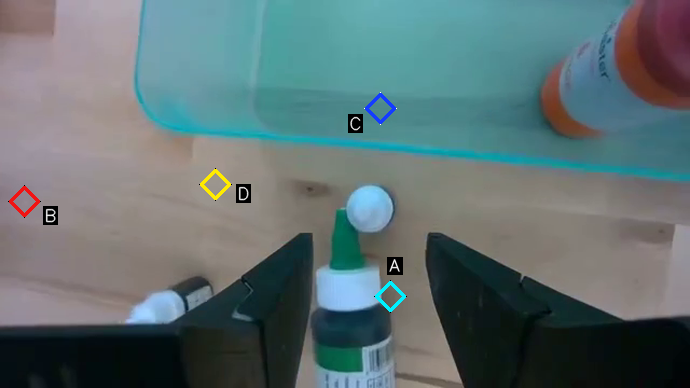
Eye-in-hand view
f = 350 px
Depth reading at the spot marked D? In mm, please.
183 millimetres
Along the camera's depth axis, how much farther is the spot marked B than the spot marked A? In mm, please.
42 millimetres
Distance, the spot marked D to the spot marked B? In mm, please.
127 millimetres
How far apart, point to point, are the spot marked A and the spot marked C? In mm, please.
89 millimetres
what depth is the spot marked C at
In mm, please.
165 millimetres
